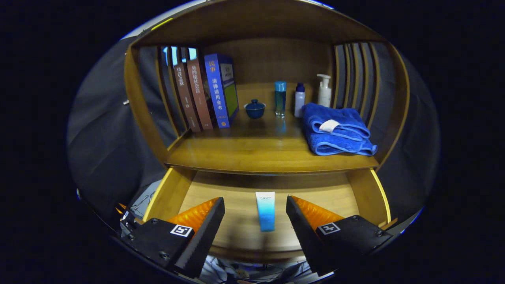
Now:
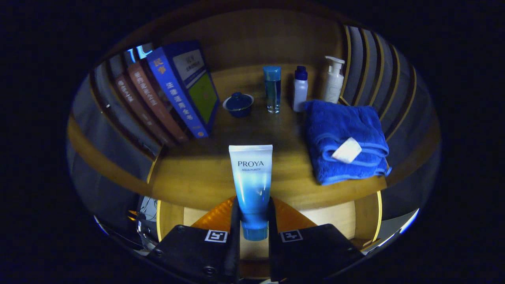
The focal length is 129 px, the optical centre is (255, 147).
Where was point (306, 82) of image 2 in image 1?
[303, 93]
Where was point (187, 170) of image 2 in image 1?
[207, 145]
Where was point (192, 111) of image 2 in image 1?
[223, 103]
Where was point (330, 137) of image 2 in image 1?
[317, 117]
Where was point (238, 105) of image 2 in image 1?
[255, 107]
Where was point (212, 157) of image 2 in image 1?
[231, 137]
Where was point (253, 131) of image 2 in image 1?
[263, 125]
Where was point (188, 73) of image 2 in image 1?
[225, 78]
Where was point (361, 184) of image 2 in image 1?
[352, 159]
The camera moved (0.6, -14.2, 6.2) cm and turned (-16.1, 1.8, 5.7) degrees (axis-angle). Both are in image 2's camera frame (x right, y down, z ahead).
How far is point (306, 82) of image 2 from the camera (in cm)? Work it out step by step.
Match in image 1: (303, 93)
Lens distortion: too large to triangulate
Depth ~ 23.9 cm
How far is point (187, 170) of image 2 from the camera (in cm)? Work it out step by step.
Match in image 1: (207, 145)
Lens distortion: too large to triangulate
Depth ~ 25.0 cm
